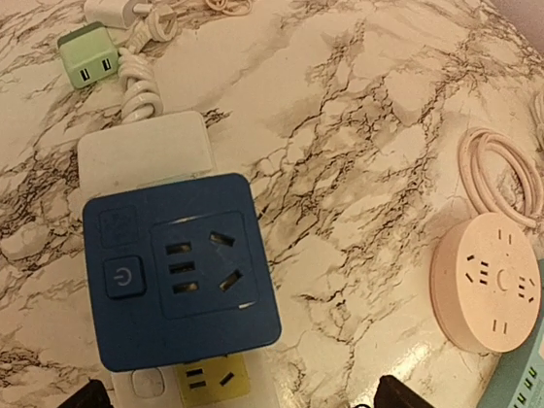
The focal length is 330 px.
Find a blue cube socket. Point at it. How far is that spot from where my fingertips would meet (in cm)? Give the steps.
Where the fingertips would meet: at (242, 400), depth ≈ 9.3 cm
Blue cube socket: at (182, 291), depth ≈ 10.0 cm
Forward = object depth − fingertip depth = 10.0 − 9.3 = 0.7 cm
Right of the fingertips ≈ -1.9 cm
Down from the fingertips ≈ -3.4 cm
Total distance = √(forward² + right² + down²) = √(0.7² + (-1.9)² + (-3.4)²) = 4.0 cm
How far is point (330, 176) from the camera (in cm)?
21.6
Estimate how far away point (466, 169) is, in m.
0.227
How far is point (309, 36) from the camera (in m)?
0.256
